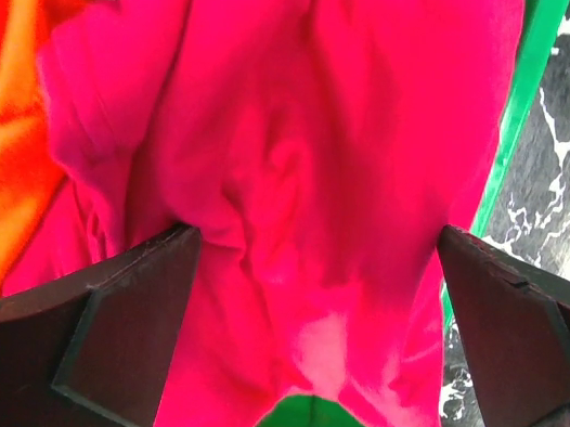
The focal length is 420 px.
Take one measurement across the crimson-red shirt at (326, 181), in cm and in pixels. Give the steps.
Actual size ≈ 13.2 cm
Edges: (47, 139), (478, 204)
Size in the image = √((478 - 47)² + (204 - 139)²) = 436 px
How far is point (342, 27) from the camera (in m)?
0.148
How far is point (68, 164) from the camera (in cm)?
9.4
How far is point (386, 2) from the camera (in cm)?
14.3
